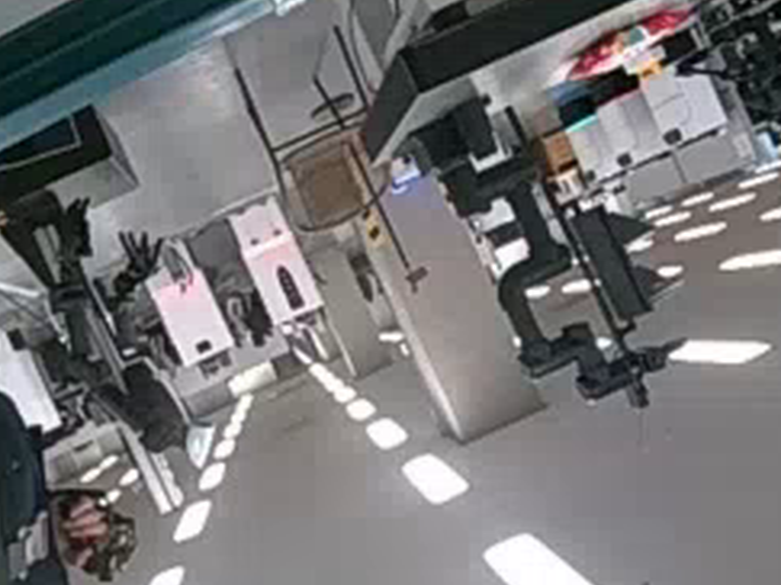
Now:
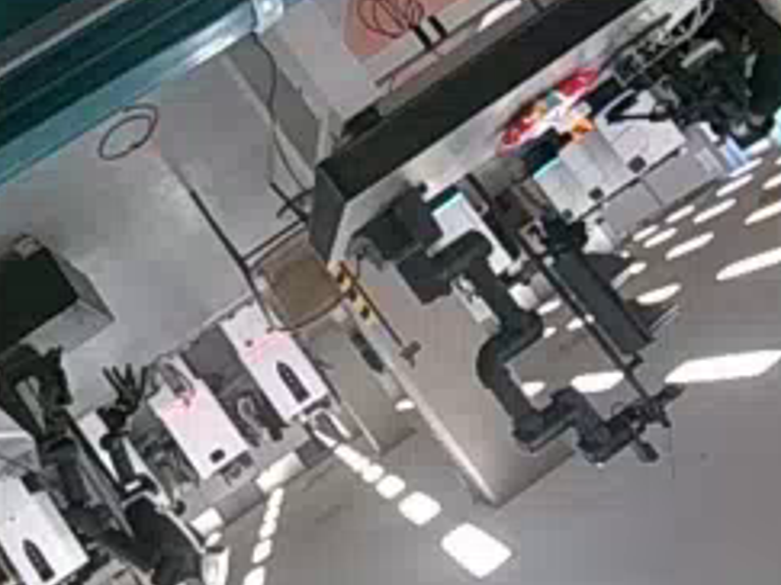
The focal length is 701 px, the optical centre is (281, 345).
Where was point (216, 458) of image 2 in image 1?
[202, 348]
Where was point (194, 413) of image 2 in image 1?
[188, 300]
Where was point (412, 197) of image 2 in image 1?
[475, 107]
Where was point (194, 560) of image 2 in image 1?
[181, 430]
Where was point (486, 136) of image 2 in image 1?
[560, 60]
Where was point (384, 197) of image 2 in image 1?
[449, 100]
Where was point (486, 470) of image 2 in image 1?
[459, 407]
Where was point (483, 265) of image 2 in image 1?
[526, 190]
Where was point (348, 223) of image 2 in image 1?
[410, 119]
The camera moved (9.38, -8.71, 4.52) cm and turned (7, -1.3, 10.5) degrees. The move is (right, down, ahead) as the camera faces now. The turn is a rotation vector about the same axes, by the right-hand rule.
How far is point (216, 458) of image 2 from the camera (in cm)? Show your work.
In image 1: (202, 348)
Lens distortion: small
With the camera's turn undone = (202, 348) rotated by (-7, 1.3, -10.5) degrees = (227, 447)
Parallax in x = 227 - 216 = 11 px
Pixels from centre = 227 - 281 = -54 px
Depth = (focal length * move right - pixels from centre * move ahead) / parallax = (701 * 9.38 - (-54) * 4.52) / 11 = (6575.38 - (-244.08)) / 11 = 6819.46 / 11 = 620.0 cm
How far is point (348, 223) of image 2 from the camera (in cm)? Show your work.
In image 1: (410, 119)
Lens distortion: small
With the camera's turn undone = (410, 119) rotated by (-7, 1.3, -10.5) degrees = (387, 189)
Parallax in x = 387 - 348 = 39 px
Pixels from centre = 387 - 281 = 106 px
Depth = (focal length * move right - pixels from centre * move ahead) / parallax = (701 * 9.38 - 106 * 4.52) / 39 = (6575.38 - 479.12) / 39 = 6096.26 / 39 = 156.3 cm
